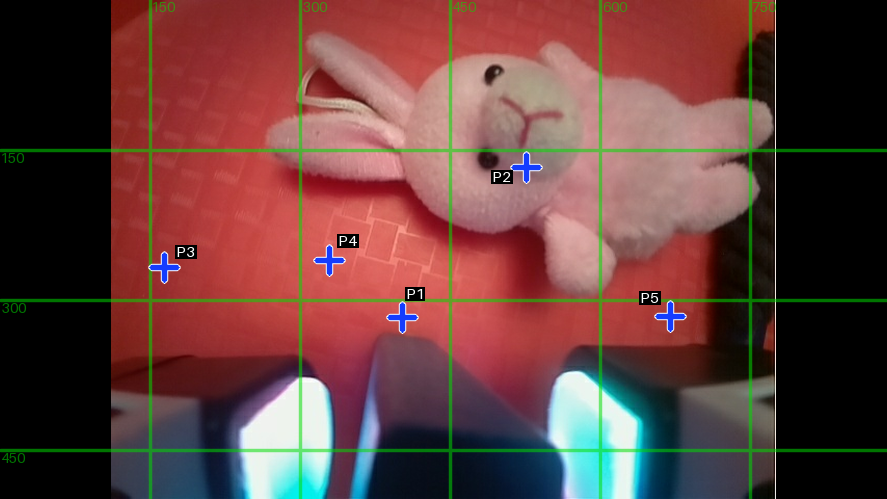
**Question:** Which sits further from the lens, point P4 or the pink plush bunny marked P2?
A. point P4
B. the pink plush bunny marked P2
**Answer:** A

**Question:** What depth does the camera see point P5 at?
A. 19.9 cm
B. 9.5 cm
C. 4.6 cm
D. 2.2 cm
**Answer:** B

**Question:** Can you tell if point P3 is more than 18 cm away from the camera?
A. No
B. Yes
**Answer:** A

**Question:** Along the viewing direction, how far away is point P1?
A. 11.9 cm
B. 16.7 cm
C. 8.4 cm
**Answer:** C

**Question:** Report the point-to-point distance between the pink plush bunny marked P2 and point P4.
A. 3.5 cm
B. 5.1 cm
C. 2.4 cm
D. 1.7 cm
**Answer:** B

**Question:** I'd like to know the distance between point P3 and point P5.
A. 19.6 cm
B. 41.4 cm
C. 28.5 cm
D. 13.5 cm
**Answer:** D

